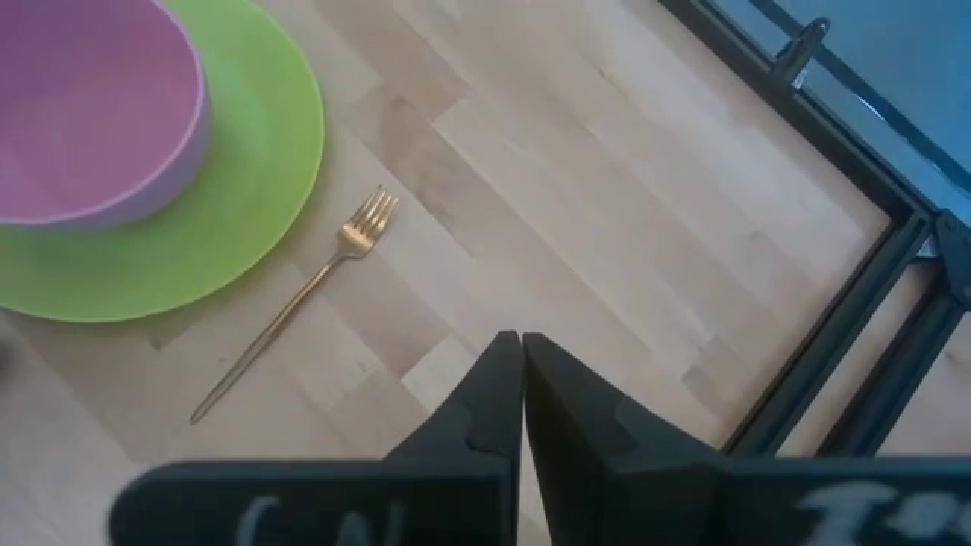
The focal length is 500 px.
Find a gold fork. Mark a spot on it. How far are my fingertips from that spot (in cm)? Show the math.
Where the fingertips would meet: pixel (531, 358), depth ≈ 10.9 cm
Gold fork: pixel (361, 229), depth ≈ 33.7 cm
Forward = object depth − fingertip depth = 33.7 − 10.9 = 22.8 cm
Right of the fingertips ≈ -9.4 cm
Down from the fingertips ≈ -4.9 cm
Straight-line distance = √(forward² + right² + down²) = √(22.8² + (-9.4)² + (-4.9)²) = 25.1 cm
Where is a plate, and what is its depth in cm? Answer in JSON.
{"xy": [123, 273], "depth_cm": 30.2}
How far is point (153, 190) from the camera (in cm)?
26.1
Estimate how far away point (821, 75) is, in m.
0.419
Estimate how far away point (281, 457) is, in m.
0.300
